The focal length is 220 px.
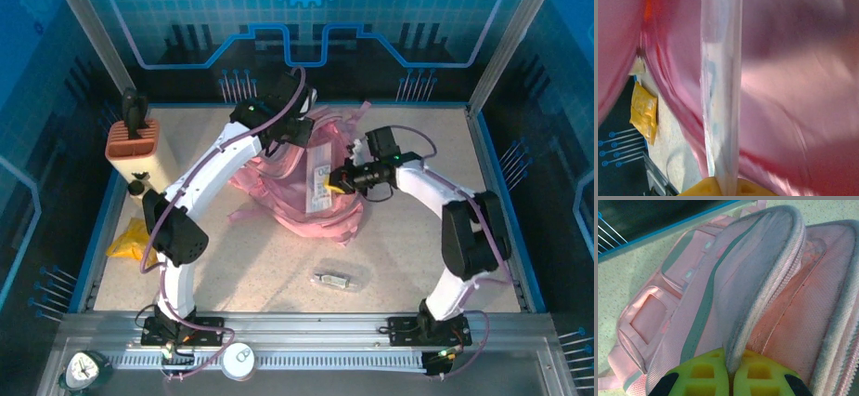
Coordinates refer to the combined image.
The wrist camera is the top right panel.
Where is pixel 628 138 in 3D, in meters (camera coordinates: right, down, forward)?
(-0.341, 0.139, 0.726)

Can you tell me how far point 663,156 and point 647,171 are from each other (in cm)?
25.8

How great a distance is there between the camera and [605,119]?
0.670 metres

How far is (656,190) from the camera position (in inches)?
27.63

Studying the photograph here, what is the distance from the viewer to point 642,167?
0.775 meters

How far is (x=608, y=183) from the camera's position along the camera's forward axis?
708 millimetres

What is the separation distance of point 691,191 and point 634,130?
2.392 ft

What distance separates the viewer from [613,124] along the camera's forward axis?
0.688 metres

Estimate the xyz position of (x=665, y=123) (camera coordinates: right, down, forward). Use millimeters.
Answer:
(-151, 61, 514)

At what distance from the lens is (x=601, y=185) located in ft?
2.279

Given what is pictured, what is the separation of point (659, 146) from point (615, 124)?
21.2 cm

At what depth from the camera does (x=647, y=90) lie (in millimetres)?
567

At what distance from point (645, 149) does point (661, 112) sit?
1.046 ft

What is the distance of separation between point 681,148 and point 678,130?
4.0 cm

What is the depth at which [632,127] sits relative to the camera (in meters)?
0.728

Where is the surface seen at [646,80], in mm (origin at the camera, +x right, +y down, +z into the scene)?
(-212, -45, 559)

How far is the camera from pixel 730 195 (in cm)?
7.3
